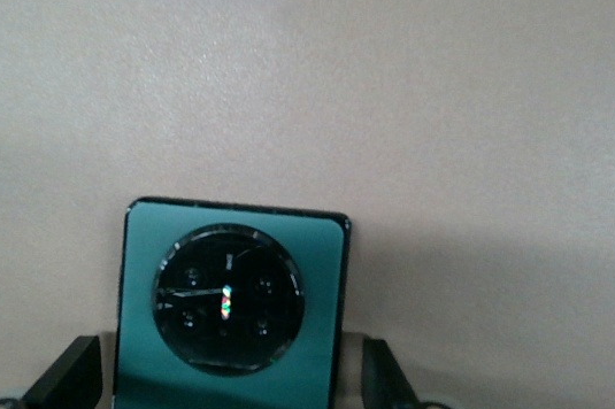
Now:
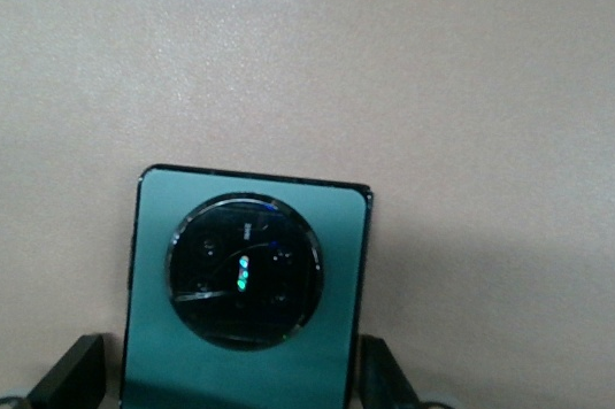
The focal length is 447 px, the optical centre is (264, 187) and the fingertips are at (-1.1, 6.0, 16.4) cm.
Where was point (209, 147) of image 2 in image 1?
[194, 178]
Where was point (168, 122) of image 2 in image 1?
[154, 155]
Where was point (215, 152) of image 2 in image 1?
[200, 182]
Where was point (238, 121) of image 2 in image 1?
[221, 152]
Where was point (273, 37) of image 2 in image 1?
[253, 71]
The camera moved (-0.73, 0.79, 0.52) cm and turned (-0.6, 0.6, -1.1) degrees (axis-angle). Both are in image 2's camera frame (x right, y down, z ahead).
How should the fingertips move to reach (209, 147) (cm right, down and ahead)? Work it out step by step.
Same point in image 1: (194, 178)
Lens distortion: small
Corrected for the turn = (194, 178) rotated by (0.6, -0.6, 1.1) degrees = (189, 172)
Disparity in y = 172 - 147 = 25 px
Pixels from centre = 172 - 187 = -15 px
Depth = (focal length * move down - pixels from centre * move ahead) / disparity = (447 * 0.79 - (-15) * 0.52) / 25 = (353.13 - (-7.8)) / 25 = 360.93 / 25 = 14.4 cm
Right of the camera = (x - centre x) * depth / focal length = (209 - 264) * 14.4 / 447 = -1.8 cm
Down from the camera = (y - centre y) * depth / focal length = (147 - 187) * 14.4 / 447 = -1.3 cm
Offset = (right, down, depth) - fingertips = (-1.8, -1.3, 14.4) - (-1.1, 6.0, 16.4) = (-0.7, -7.3, -2.0) cm
Between the fingers? no
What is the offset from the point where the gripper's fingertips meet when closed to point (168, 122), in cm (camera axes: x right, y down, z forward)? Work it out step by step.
Same point in image 1: (154, 155)
Lens distortion: small
Corrected for the turn = (154, 155) rotated by (0.6, -0.6, 1.1) degrees = (150, 148)
Disparity in y = 148 - 122 = 26 px
Pixels from centre = 148 - 187 = -39 px
Depth = (focal length * move down - pixels from centre * move ahead) / disparity = (447 * 0.79 - (-39) * 0.52) / 26 = (353.13 - (-20.28)) / 26 = 373.41 / 26 = 14.4 cm
Right of the camera = (x - centre x) * depth / focal length = (168 - 264) * 14.4 / 447 = -3.1 cm
Down from the camera = (y - centre y) * depth / focal length = (122 - 187) * 14.4 / 447 = -2.1 cm
Offset = (right, down, depth) - fingertips = (-3.1, -2.1, 14.4) - (-1.1, 6.0, 16.4) = (-2.0, -8.1, -2.0) cm
Between the fingers? no
